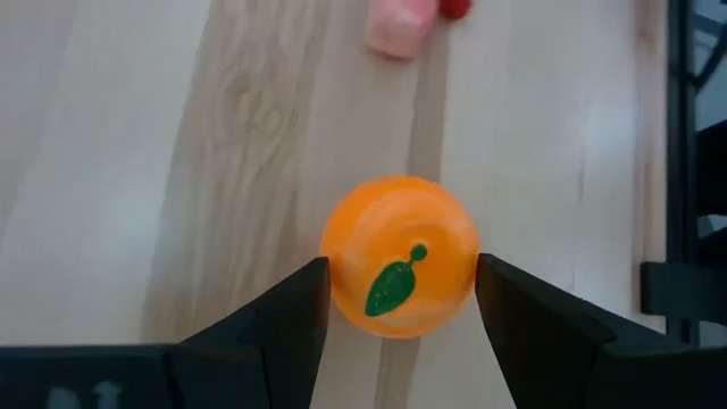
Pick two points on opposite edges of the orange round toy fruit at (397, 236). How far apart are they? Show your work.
True size ≈ 4.9 cm
Opposite edges: (383, 179), (421, 334)
Size in pixels = √((421 - 383)² + (334 - 179)²) = 160 px
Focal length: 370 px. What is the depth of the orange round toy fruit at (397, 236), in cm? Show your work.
Distance from the camera = focal length × true size / size in pixels = 370 × 4.9 / 160 = 11.3 cm
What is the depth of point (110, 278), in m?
0.126
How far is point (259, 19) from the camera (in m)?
0.151
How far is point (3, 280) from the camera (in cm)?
11.9
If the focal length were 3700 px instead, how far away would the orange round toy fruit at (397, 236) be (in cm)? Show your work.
Distance from the camera = focal length × true size / size in pixels = 3700 × 4.9 / 160 = 113.3 cm
